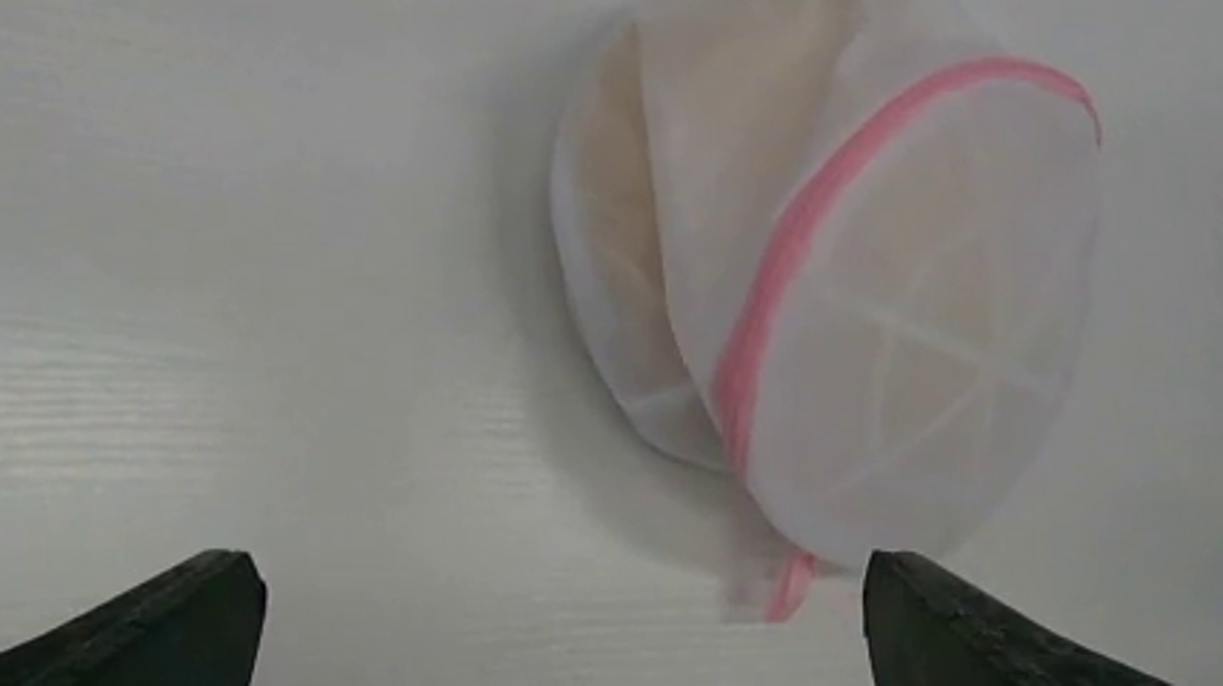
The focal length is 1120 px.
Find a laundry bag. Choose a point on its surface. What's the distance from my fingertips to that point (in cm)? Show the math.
Where the fingertips would meet: at (558, 572), depth: about 14.9 cm
Laundry bag: at (852, 264), depth: about 28.5 cm
Forward = object depth - fingertip depth = 28.5 - 14.9 = 13.6 cm
Right of the fingertips: about 7.0 cm
Down from the fingertips: about -6.4 cm
Distance = sqrt(forward^2 + right^2 + down^2) = sqrt(13.6^2 + 7.0^2 + (-6.4)^2) = 16.6 cm
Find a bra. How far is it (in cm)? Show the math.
Location: (667, 135)
Edges: (618, 404), (1069, 77)
Size in pixels = sqrt((1069 - 618)^2 + (404 - 77)^2) = 557 px
Real size: about 15.8 cm
Distance = focal length * real size / size in pixels = 1120 * 15.8 / 557 = 31.8 cm
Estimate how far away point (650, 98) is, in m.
0.310
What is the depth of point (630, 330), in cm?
33.3
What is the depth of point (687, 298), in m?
0.300
